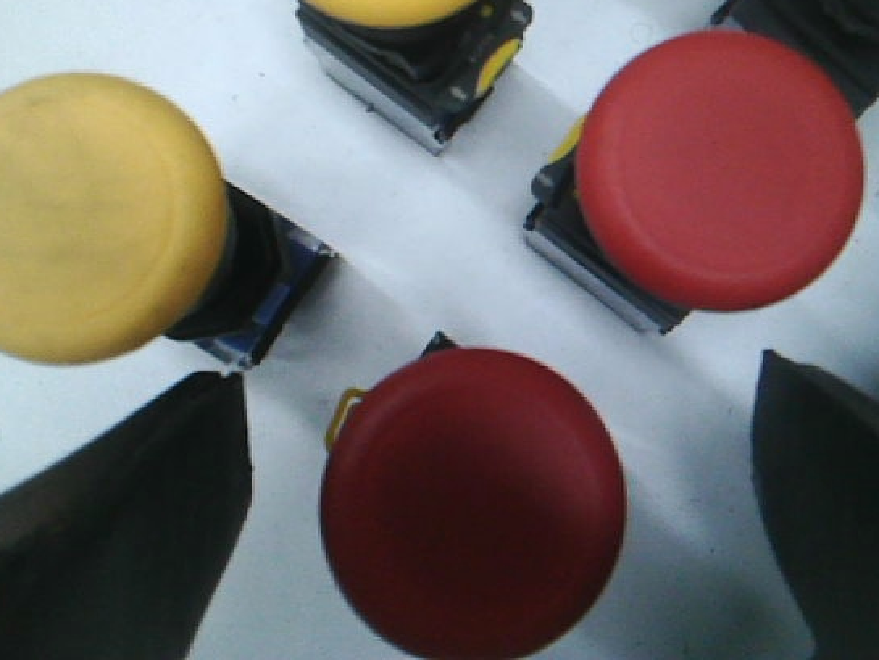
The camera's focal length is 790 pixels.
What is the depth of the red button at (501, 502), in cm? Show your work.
Physical span ≈ 3.8 cm
Edge pixels: (321, 502), (626, 502)
Apparent span = 626 − 321 = 305 px
Depth = focal length × physical span / apparent span = 790 × 3.8 / 305 = 9.8 cm
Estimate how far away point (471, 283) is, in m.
0.176
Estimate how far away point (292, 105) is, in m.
0.180
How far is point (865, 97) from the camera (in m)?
0.151
